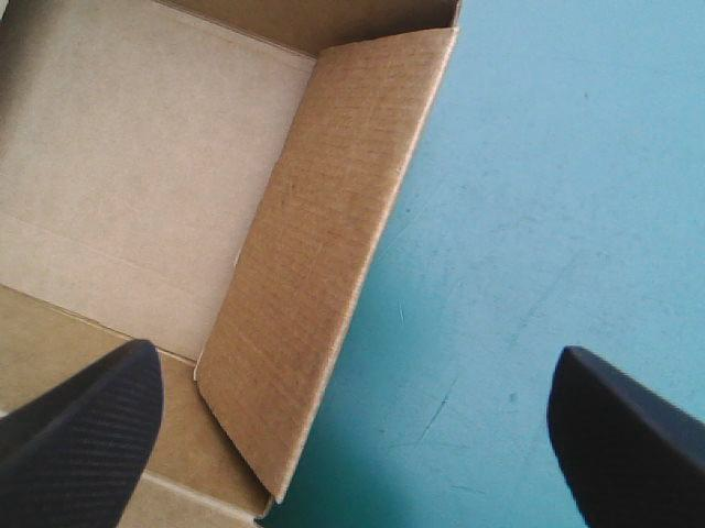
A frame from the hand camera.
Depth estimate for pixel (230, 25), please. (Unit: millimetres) about 301 mm
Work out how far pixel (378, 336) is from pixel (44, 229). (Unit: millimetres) about 192 mm
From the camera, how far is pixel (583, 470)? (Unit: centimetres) about 10.7 cm
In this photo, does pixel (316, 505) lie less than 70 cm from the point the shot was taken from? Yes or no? yes
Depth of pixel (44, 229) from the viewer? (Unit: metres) about 0.301 m
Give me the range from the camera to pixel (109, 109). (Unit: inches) about 11.9 in
